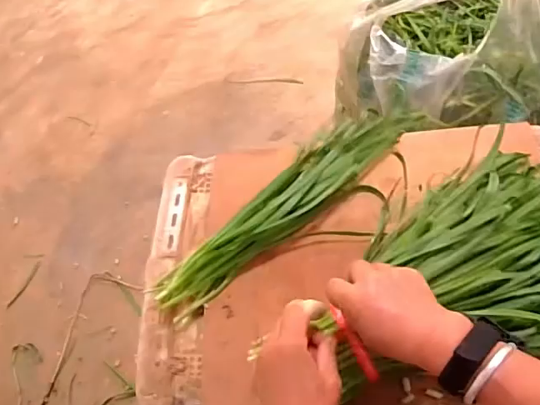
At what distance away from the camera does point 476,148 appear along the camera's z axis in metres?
0.618

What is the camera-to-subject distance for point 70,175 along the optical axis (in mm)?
1261

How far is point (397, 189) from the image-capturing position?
1.992 feet

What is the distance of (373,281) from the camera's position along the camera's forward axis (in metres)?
0.417

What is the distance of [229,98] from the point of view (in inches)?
52.85

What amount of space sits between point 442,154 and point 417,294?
0.299 metres

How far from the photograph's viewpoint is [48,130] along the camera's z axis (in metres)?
1.331

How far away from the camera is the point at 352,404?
481mm

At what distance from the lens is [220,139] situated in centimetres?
124.7

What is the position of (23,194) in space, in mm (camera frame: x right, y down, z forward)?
(-649, 1, 1222)

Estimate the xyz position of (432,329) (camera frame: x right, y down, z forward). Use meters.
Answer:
(0.120, 0.100, 0.374)

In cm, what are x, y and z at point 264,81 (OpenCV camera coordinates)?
(-2.2, -32.5, 137.1)

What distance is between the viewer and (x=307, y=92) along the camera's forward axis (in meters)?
1.323
